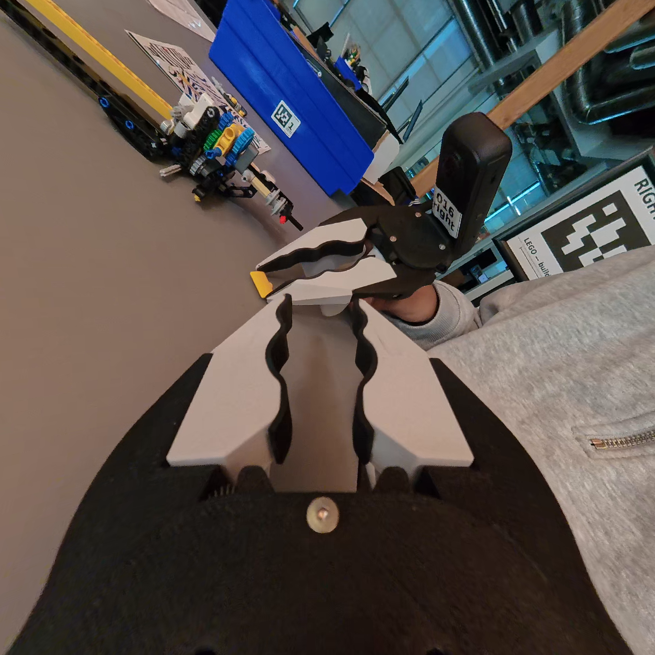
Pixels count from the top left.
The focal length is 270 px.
Q: Depth check: is the point at column 262, row 504 in front of the point at column 22, row 486 from the camera's point of view? Answer yes or no.
A: Yes
Q: Nearer to camera: the blue bin near column 283, row 92, or the point at column 619, row 17? Answer in a sentence.
A: The blue bin near column 283, row 92 sits closer.
Q: quick q: the point at column 415, row 209 under 10 cm from the cam? Answer yes or no.
A: No
Q: Camera-wise, the yellow connector near column 260, row 283 or the point at column 167, row 76, which is closer? Answer in a sentence.
A: The yellow connector near column 260, row 283 is nearer the lens.
Q: Next: depth of the point at column 482, row 95 minus depth of the point at column 146, row 214. (Unit: centimetres) Answer in a sentence.
A: I'd say 472 cm.
Q: How far is the yellow connector near column 260, row 283 to the point at column 167, row 76, in centimetres? Tell me briefly.
A: Roughly 26 cm in a straight line.
Q: Please compute the straight-line distance between the point at column 619, row 17 and the blue bin near column 283, row 92. (Unit: centimetres) Answer in a sentence.
A: The distance is about 303 cm.
